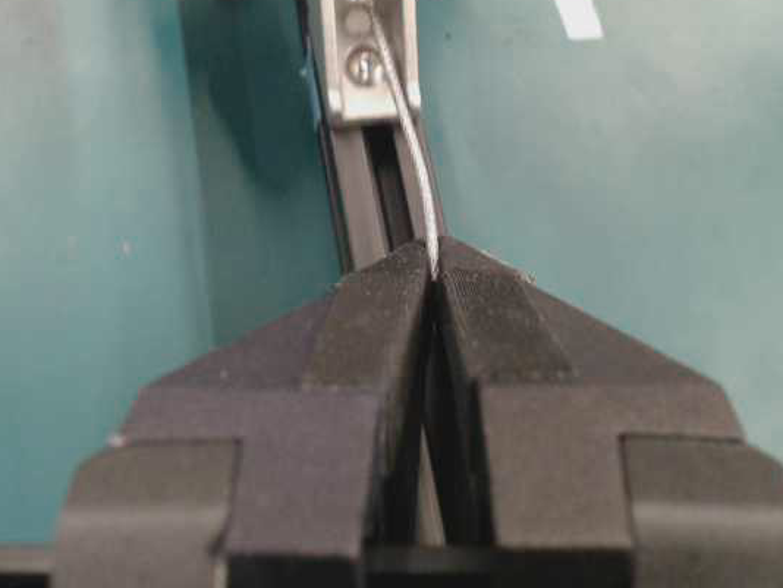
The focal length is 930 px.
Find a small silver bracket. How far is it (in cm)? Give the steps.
Position in the image: (358, 97)
Edges: (312, 27), (416, 24)
Apparent size = √((416 - 312)² + (27 - 24)²) = 104 px
Actual size ≈ 2.0 cm
Depth = focal length × actual size / apparent size = 930 × 2.0 / 104 = 17.9 cm
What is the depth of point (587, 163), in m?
0.23
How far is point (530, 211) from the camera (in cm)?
22.4
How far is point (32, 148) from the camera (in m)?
0.21
